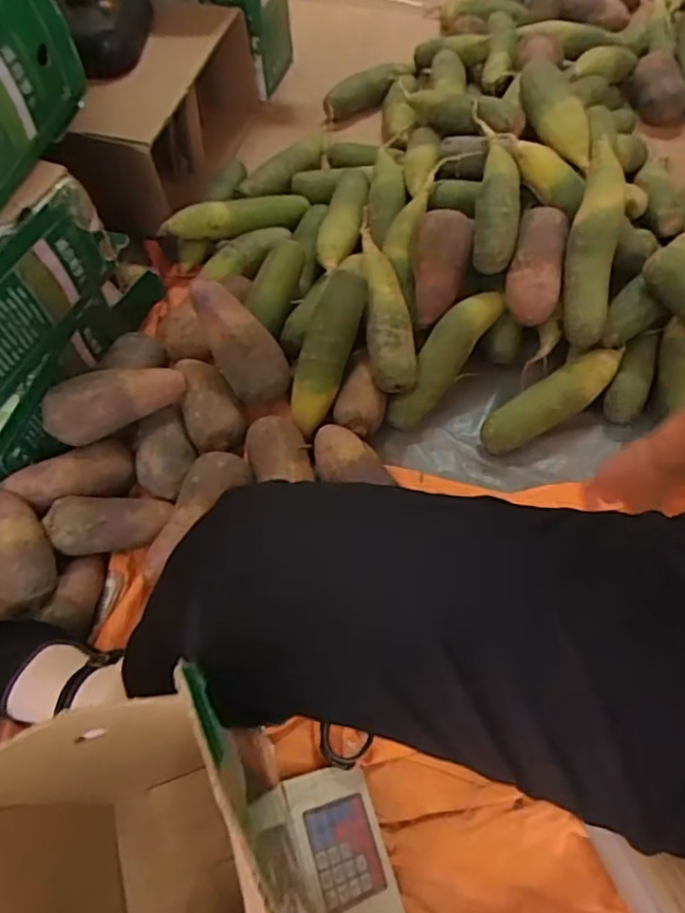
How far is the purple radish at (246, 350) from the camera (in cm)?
74.2
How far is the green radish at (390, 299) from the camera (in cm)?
75.7
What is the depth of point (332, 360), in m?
0.699
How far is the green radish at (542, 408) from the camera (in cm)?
75.1
